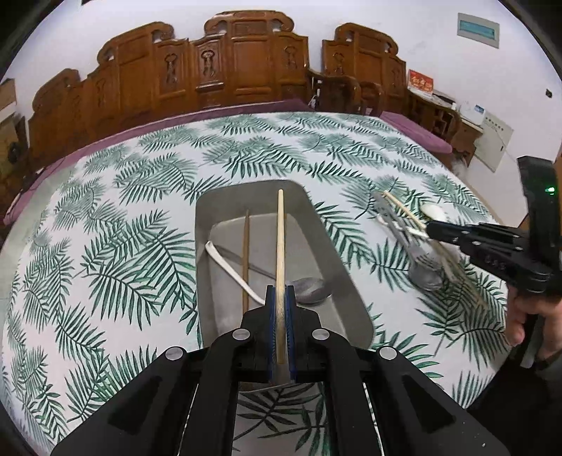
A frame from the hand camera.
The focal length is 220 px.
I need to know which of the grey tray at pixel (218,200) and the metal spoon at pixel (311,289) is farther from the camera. grey tray
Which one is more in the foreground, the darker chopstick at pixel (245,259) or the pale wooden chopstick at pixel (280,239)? pale wooden chopstick
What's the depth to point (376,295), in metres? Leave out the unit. 0.213
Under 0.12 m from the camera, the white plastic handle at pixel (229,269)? no
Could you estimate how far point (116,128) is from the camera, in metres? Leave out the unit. 0.897
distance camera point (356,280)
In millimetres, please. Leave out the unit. 226
